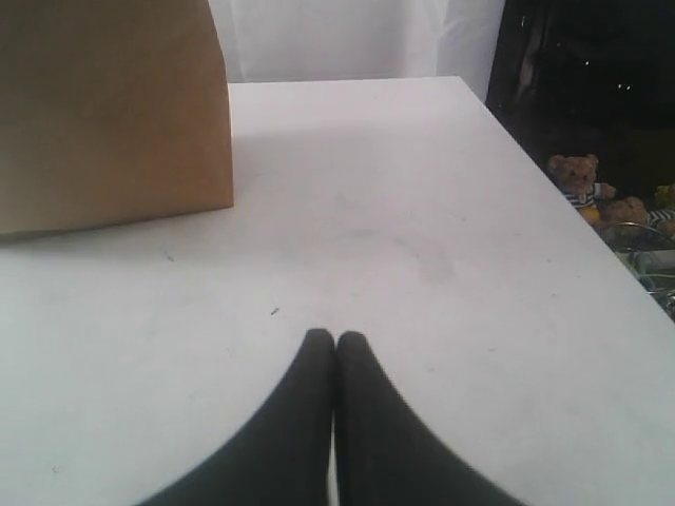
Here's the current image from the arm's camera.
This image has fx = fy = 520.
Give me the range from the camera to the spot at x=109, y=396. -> Approx. 29.6 cm
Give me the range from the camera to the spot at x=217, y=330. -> Approx. 33.6 cm
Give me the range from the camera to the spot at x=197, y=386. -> Approx. 30.0 cm
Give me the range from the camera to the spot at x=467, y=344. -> Approx. 32.1 cm
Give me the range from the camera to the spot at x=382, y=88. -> Approx. 68.8 cm
